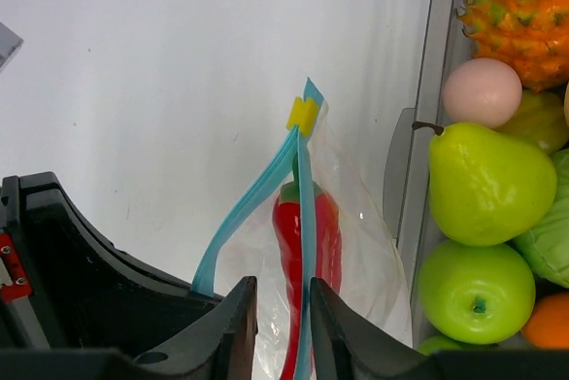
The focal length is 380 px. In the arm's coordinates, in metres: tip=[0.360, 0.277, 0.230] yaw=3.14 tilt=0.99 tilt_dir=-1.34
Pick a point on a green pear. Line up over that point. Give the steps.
Green pear: at (482, 185)
Going straight down, the gripper lands at: (362, 274)
Offset right in the picture ~ 0.087 m
Offset up in the picture ~ 0.053 m
Picture right, in the arm's axes = (cos(yaw), sin(yaw)) = (cos(3.14), sin(3.14)) = (-1.000, 0.002)
Picture up, in the arm's axes = (-sin(yaw), cos(yaw)) = (-0.002, -1.000)
Move = offset right * picture right + offset up * picture up = 0.087 * (-1.000, 0.002) + 0.053 * (-0.002, -1.000) = (-0.087, -0.053) m
Goal = tip + move = (0.360, 0.277) + (-0.087, -0.053) = (0.273, 0.224) m
Distance to move = sqrt((-0.087)**2 + (-0.053)**2) = 0.102 m
Lined up before the move (within 0.02 m)? 0.102 >= 0.02, so no
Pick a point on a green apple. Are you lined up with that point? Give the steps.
Green apple: at (475, 292)
Going straight down, the gripper lands at: (362, 274)
Offset right in the picture ~ 0.086 m
Offset up in the picture ~ -0.011 m
Picture right, in the arm's axes = (cos(yaw), sin(yaw)) = (cos(3.14), sin(3.14)) = (-1.000, 0.002)
Picture up, in the arm's axes = (-sin(yaw), cos(yaw)) = (-0.002, -1.000)
Move = offset right * picture right + offset up * picture up = 0.086 * (-1.000, 0.002) + (-0.011) * (-0.002, -1.000) = (-0.086, 0.011) m
Goal = tip + move = (0.360, 0.277) + (-0.086, 0.011) = (0.274, 0.288) m
Distance to move = sqrt((-0.086)**2 + 0.011**2) = 0.087 m
Lined up (within 0.02 m)? 0.087 >= 0.02, so no
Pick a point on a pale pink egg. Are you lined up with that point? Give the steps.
Pale pink egg: at (484, 90)
Going straight down, the gripper lands at: (362, 274)
Offset right in the picture ~ 0.095 m
Offset up in the picture ~ 0.121 m
Picture right, in the arm's axes = (cos(yaw), sin(yaw)) = (cos(3.14), sin(3.14)) = (-1.000, 0.002)
Picture up, in the arm's axes = (-sin(yaw), cos(yaw)) = (-0.002, -1.000)
Move = offset right * picture right + offset up * picture up = 0.095 * (-1.000, 0.002) + 0.121 * (-0.002, -1.000) = (-0.095, -0.121) m
Goal = tip + move = (0.360, 0.277) + (-0.095, -0.121) = (0.265, 0.156) m
Distance to move = sqrt((-0.095)**2 + (-0.121)**2) = 0.154 m
Lined up (within 0.02 m)? 0.154 >= 0.02, so no
